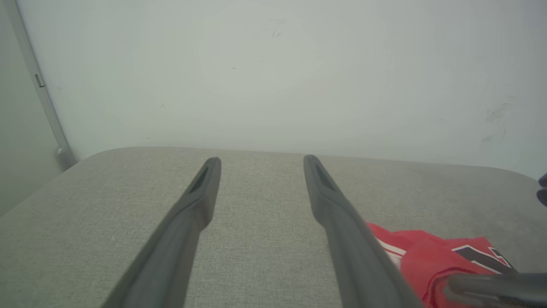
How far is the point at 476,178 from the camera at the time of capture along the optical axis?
1.452 feet

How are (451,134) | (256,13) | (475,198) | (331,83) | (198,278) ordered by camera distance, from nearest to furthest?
1. (198,278)
2. (475,198)
3. (256,13)
4. (331,83)
5. (451,134)

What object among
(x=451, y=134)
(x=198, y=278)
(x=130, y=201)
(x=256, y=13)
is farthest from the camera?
(x=451, y=134)

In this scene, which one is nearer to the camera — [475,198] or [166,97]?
[475,198]

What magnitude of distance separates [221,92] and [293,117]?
226mm

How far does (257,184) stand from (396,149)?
549 mm

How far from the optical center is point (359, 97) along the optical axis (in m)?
0.61

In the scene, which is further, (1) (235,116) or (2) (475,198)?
(1) (235,116)

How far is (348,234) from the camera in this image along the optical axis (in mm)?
65

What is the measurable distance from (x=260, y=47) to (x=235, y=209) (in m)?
0.43

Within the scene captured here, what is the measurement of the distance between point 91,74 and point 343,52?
709 mm

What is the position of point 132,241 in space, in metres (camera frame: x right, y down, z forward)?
(-0.170, 0.115, 0.251)

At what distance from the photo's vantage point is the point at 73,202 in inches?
12.03

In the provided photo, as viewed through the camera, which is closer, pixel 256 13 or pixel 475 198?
pixel 475 198

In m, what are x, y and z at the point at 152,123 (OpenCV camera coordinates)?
(-0.371, -0.072, 0.653)

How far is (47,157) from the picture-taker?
624 millimetres

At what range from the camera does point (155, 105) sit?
2.049ft

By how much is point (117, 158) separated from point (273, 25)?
1.564 ft

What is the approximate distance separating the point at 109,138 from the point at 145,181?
0.46 metres

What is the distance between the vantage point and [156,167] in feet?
1.32

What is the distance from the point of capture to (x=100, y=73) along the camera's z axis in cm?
58.2

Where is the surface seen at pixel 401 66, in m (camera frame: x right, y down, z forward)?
(0.360, -0.224, 0.578)

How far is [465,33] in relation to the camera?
54.0 cm
